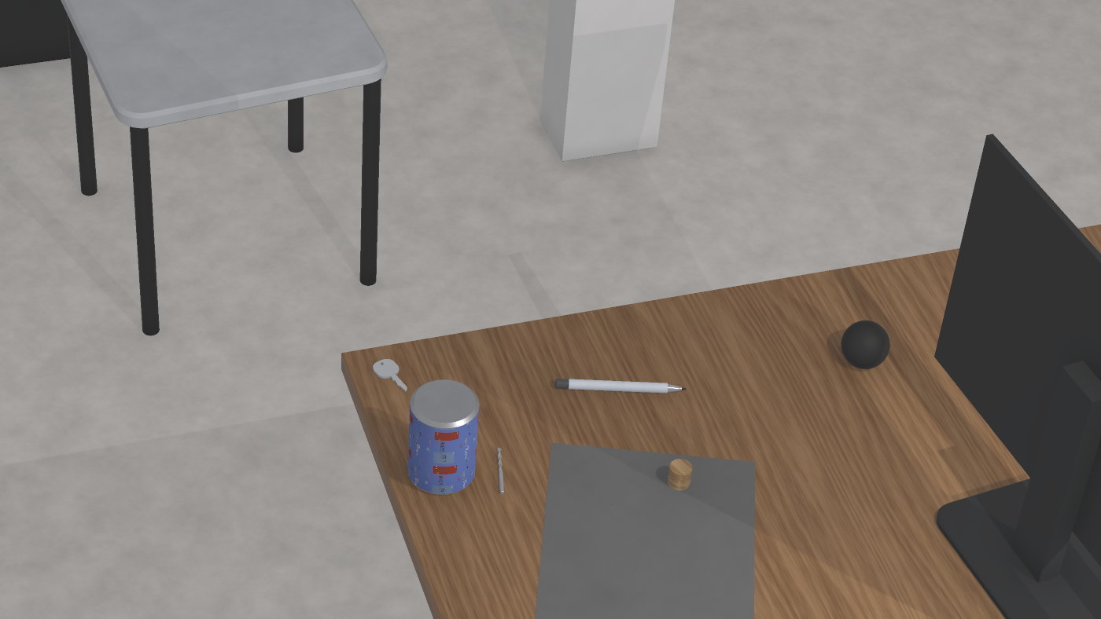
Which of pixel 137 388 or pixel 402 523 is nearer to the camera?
pixel 402 523

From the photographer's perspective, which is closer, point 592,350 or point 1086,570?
point 1086,570

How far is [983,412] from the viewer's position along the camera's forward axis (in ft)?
8.810

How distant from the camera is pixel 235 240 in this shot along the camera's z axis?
4.218 metres

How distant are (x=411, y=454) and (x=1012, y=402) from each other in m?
0.647

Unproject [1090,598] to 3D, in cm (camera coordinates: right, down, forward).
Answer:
(57.2, 30.6, 259.8)

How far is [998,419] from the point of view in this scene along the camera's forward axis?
2659 mm

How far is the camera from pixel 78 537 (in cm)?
369.1

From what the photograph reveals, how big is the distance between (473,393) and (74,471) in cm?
134.9

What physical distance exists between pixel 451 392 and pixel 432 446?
6.2cm

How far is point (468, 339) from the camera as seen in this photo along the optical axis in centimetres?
284.6

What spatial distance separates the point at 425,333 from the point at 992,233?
1.644 metres

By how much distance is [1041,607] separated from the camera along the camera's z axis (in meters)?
2.583

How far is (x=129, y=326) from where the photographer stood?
404.2cm

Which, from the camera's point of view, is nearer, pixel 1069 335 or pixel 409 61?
pixel 1069 335

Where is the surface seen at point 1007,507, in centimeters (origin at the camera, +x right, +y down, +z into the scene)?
(50.2, 21.7, 268.9)

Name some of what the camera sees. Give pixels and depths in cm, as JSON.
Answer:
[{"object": "marker", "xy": [616, 386], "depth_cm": 279.1}]

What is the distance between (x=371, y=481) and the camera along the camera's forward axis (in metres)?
3.817
